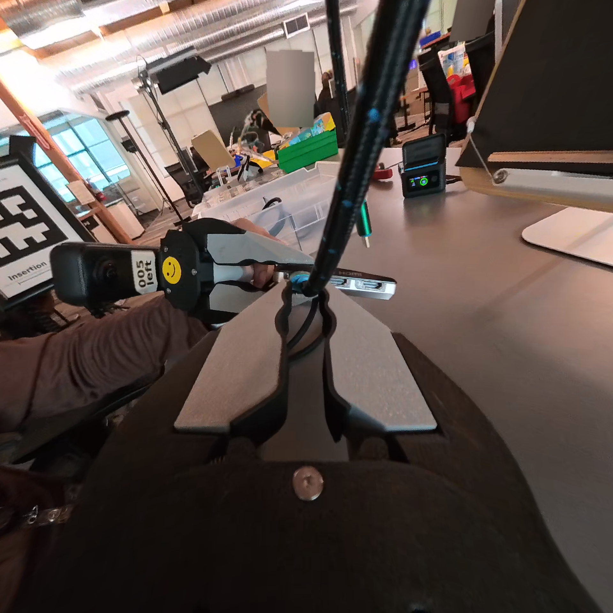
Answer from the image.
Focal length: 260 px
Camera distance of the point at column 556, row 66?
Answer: around 20.7 cm
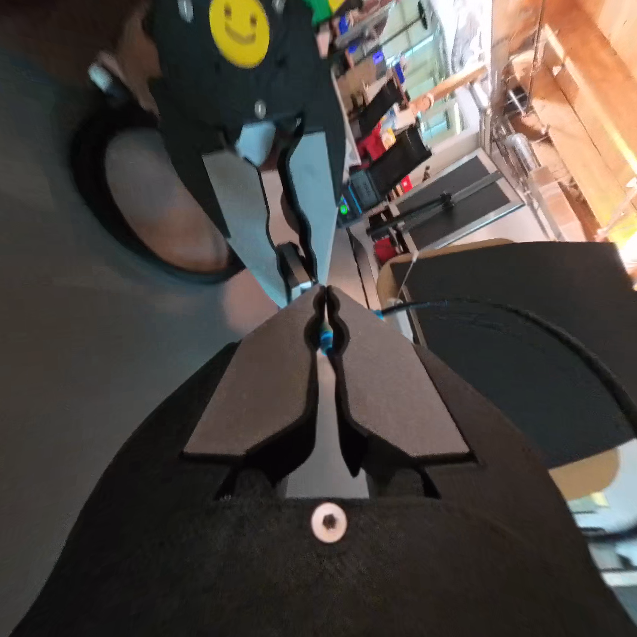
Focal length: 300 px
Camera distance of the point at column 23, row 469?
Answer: around 11.8 cm
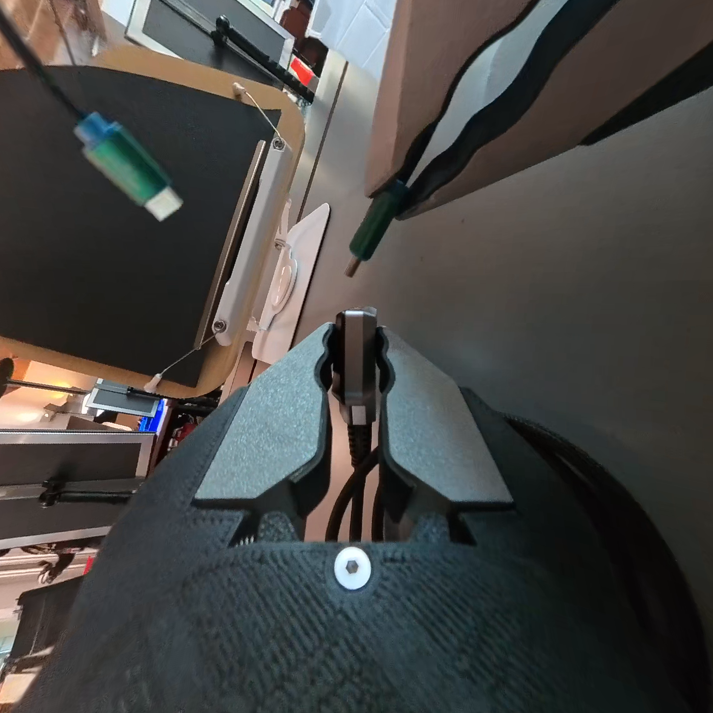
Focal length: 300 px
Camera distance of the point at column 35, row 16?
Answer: around 413.1 cm
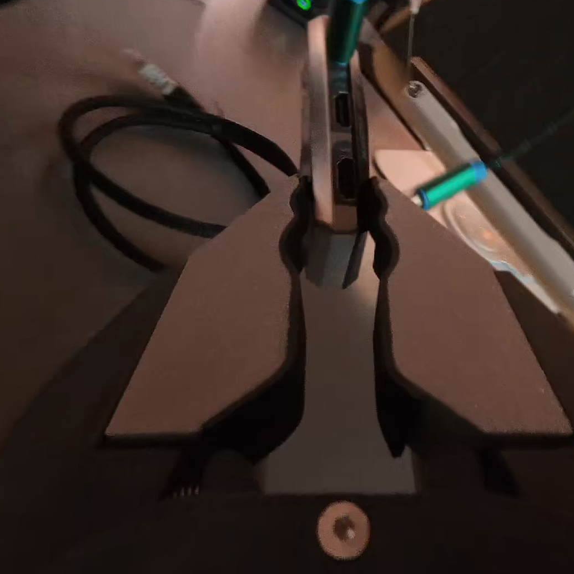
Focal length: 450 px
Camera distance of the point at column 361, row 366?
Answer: around 26.4 cm
